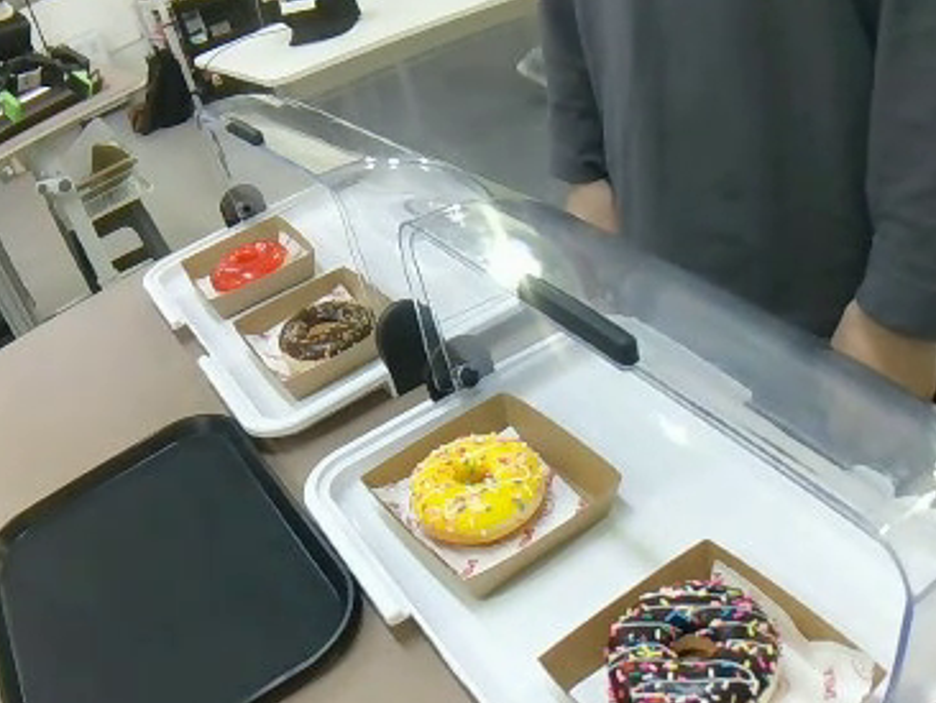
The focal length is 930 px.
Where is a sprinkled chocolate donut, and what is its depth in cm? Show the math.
Location: (696, 648)
Opposite edges: (607, 659), (778, 659)
Apparent size = 778 - 607 = 171 px
Physical size: about 8.8 cm
Distance = focal length * physical size / apparent size = 930 * 8.8 / 171 = 47.9 cm
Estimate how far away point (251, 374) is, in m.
0.830
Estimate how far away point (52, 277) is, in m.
3.397
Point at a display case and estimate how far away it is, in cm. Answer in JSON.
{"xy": [901, 497], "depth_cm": 32.5}
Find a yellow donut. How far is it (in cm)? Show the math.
Location: (479, 484)
Opposite edges: (410, 489), (546, 489)
Apparent size = 546 - 410 = 136 px
Physical size: about 8.9 cm
Distance = focal length * physical size / apparent size = 930 * 8.9 / 136 = 60.9 cm
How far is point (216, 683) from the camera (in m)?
0.574
